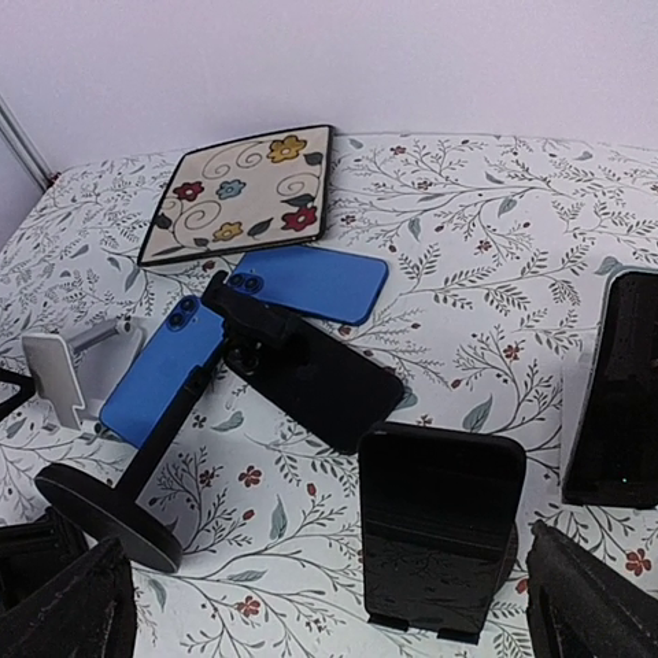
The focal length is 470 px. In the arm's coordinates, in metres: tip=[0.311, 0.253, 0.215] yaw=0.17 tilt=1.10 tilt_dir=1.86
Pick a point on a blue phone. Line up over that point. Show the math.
Blue phone: at (183, 343)
Going straight down, the gripper lands at: (399, 600)
Error right in the image ≈ -0.174 m
Error up in the image ≈ 0.217 m
Image right, in the arm's axes = (cos(yaw), sin(yaw)) = (cos(0.17), sin(0.17)) = (0.986, 0.169)
Image up, in the arm's axes = (-sin(yaw), cos(yaw)) = (-0.169, 0.986)
Move = error right × image right + error up × image up = -0.174 × (0.986, 0.169) + 0.217 × (-0.169, 0.986) = (-0.208, 0.185) m
Goal = tip + move = (0.311, 0.253) + (-0.208, 0.185) = (0.103, 0.438) m
Distance to move = √((-0.208)² + 0.185²) = 0.278 m
Already lined up (within 0.02 m)? 0.278 ≥ 0.02, so no
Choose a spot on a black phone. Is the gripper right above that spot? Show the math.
Black phone: at (439, 490)
Going straight down, the gripper lands at: (399, 600)
Error right in the image ≈ 0.027 m
Error up in the image ≈ 0.042 m
Image right, in the arm's axes = (cos(yaw), sin(yaw)) = (cos(0.17), sin(0.17)) = (0.986, 0.169)
Image up, in the arm's axes = (-sin(yaw), cos(yaw)) = (-0.169, 0.986)
Move = error right × image right + error up × image up = 0.027 × (0.986, 0.169) + 0.042 × (-0.169, 0.986) = (0.020, 0.046) m
Goal = tip + move = (0.311, 0.253) + (0.020, 0.046) = (0.331, 0.299) m
Distance to move = √(0.020² + 0.046²) = 0.050 m
Lined up (within 0.02 m)? 0.050 ≥ 0.02, so no
